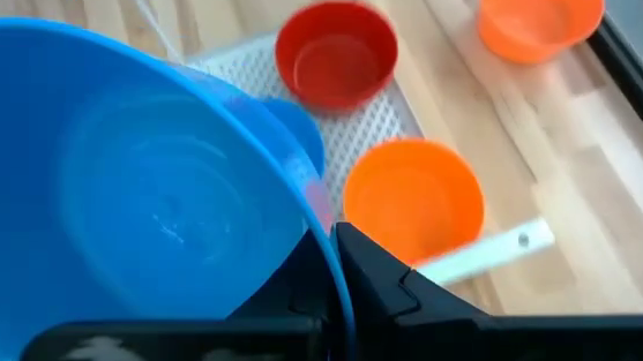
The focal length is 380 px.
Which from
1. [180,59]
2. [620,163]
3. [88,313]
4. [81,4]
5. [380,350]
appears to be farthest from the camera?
[81,4]

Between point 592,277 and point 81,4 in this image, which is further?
point 81,4

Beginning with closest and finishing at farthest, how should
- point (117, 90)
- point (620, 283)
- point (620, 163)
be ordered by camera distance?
1. point (117, 90)
2. point (620, 283)
3. point (620, 163)

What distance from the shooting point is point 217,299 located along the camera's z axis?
0.138 m

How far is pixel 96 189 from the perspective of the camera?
129mm

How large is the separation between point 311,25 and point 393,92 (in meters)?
0.113

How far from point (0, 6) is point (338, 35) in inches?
17.73

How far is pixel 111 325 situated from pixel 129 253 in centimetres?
11.7

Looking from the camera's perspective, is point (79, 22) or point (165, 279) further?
point (79, 22)

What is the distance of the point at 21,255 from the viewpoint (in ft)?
0.399

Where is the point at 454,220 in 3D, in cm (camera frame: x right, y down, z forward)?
(12.0, 3.7, 34.8)

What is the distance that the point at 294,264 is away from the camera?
0.252ft

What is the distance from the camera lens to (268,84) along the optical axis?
1.382 feet

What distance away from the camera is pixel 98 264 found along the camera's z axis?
13.7 cm

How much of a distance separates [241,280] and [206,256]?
0.053ft

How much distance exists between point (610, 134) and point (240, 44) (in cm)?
40.7

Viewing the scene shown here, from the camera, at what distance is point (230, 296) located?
13.6 centimetres

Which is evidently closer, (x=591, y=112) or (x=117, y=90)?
(x=117, y=90)

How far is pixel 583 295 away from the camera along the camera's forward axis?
34.8 centimetres

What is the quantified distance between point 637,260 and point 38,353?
1.491 feet

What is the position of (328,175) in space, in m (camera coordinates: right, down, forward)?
(0.007, -0.005, 0.386)

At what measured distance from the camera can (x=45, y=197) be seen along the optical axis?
4.92 inches

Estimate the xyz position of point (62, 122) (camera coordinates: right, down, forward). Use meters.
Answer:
(-0.082, -0.018, 0.115)
